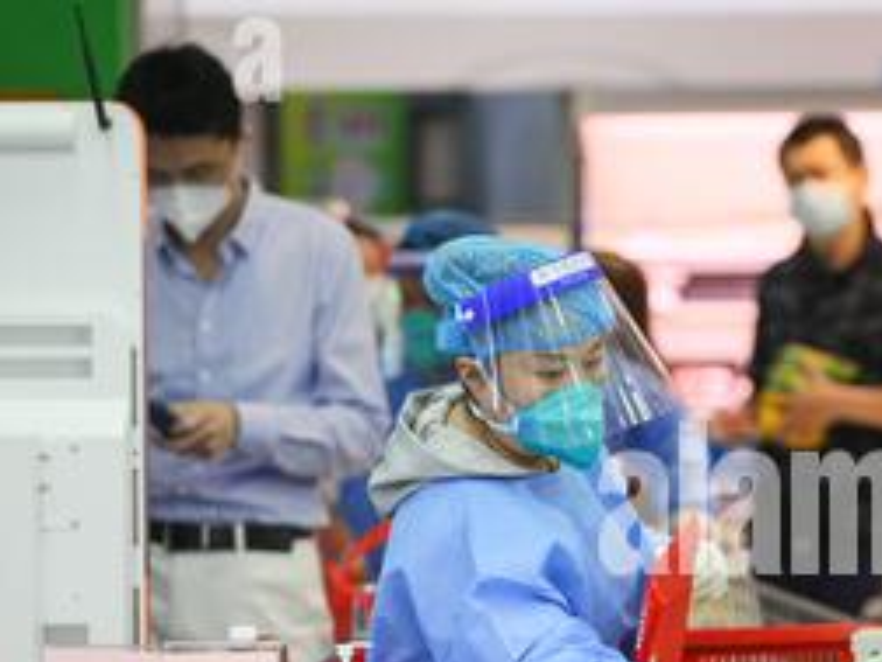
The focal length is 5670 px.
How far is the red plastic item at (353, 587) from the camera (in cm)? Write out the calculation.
Edges: (376, 522), (347, 641)
True size ≈ 26.5 cm
Apparent size = √((376 − 347)² + (641 − 522)²) = 122 px
Depth = focal length × true size ÷ apparent size = 5670 × 26.5 ÷ 122 = 1231.6 cm
